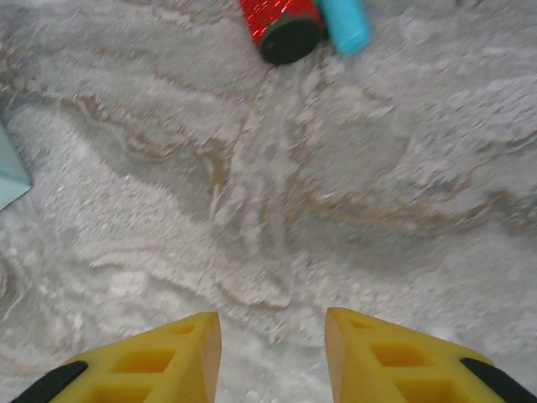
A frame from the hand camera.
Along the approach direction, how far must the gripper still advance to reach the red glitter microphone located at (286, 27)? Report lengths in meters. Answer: The approach-axis offset between the TCP and the red glitter microphone located at (286, 27) is 0.123 meters.
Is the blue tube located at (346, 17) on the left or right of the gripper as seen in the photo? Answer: For alignment with the blue tube located at (346, 17), the direction of travel is right.
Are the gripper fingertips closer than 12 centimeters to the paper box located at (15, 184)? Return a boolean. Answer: False
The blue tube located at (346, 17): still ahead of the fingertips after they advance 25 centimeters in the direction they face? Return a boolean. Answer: False
